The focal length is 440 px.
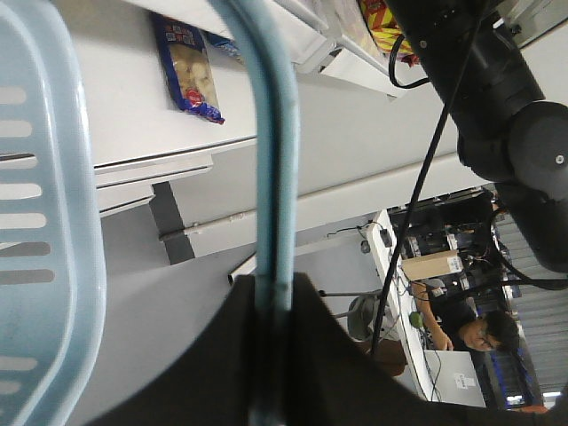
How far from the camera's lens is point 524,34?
939 mm

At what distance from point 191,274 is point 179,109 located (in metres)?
1.138

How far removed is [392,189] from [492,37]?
104.1 centimetres

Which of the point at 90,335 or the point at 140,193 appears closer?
the point at 90,335

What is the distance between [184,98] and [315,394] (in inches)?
25.50

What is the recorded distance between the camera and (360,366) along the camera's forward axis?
0.257ft

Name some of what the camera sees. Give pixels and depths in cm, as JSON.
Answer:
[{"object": "handle", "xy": [272, 160], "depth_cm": 9.6}]

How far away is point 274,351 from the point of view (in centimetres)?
9.7

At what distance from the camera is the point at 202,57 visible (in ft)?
2.470

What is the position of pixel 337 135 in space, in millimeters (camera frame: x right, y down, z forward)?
(182, -179, 1332)

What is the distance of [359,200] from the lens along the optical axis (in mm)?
1353

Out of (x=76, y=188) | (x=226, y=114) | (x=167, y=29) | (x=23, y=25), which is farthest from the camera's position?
(x=226, y=114)

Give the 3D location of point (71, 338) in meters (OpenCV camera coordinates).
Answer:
(-0.116, 0.081, 0.245)

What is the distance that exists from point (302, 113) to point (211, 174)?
37.8cm

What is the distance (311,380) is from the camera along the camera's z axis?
0.282 ft

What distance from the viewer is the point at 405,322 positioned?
1802 millimetres

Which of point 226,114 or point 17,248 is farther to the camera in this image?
point 226,114

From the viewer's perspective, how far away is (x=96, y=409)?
1.212 meters
